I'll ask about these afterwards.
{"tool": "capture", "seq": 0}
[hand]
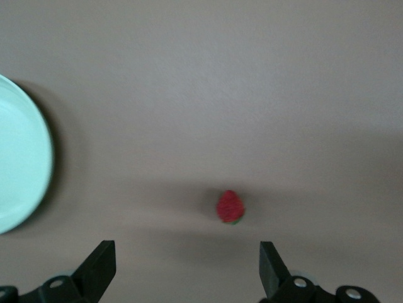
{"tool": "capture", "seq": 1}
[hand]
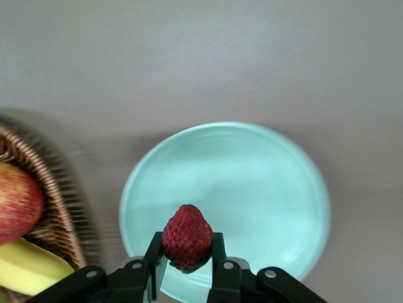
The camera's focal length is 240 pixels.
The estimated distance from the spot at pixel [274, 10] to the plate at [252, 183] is 16 centimeters.
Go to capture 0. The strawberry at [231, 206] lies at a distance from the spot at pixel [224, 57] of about 17 centimeters.
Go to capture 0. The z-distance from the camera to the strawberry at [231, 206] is 27 centimeters.
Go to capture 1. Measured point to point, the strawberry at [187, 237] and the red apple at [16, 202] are 16 centimeters apart.
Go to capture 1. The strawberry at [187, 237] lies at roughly 14 centimeters from the camera.
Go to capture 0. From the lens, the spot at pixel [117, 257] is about 30 centimeters away.
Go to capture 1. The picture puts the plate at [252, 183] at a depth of 25 centimeters.
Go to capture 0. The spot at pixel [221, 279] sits 30 centimeters from the camera.
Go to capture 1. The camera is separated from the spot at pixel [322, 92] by 23 centimeters.
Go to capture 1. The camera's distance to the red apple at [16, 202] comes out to 20 centimeters.
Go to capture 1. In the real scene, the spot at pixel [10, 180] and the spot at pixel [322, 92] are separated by 29 centimeters, point to point.
